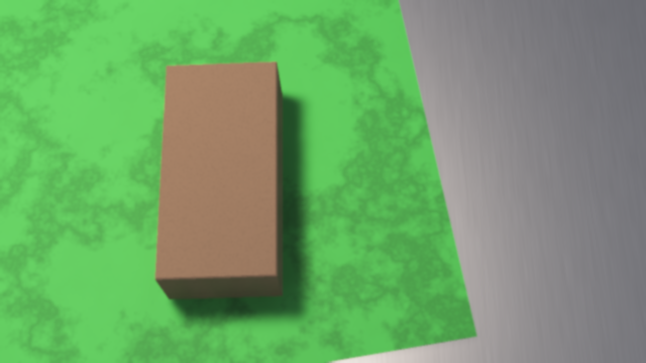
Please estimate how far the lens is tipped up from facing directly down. 23 deg
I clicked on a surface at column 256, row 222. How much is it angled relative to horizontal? 0 deg
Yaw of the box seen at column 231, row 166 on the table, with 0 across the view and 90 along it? 89 deg
